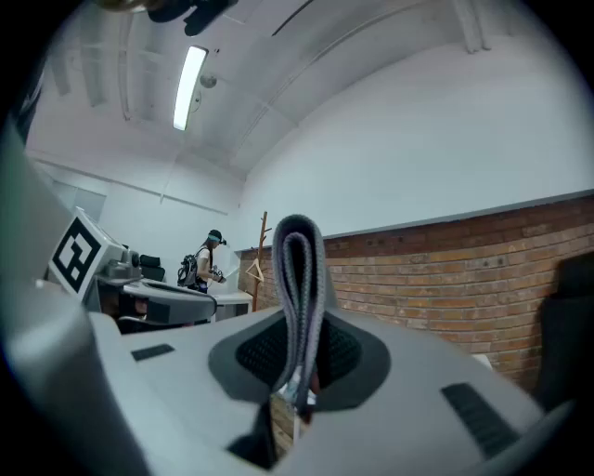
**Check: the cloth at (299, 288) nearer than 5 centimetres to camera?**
no

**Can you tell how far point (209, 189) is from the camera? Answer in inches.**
It's roughly 93.4 inches from the lens.

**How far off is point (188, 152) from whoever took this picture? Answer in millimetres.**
I'd say 2142 millimetres.

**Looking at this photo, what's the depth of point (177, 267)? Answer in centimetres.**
Estimated at 177.6 centimetres.

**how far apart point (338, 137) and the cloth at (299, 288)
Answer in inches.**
Just about 54.8 inches.

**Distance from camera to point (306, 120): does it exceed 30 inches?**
yes

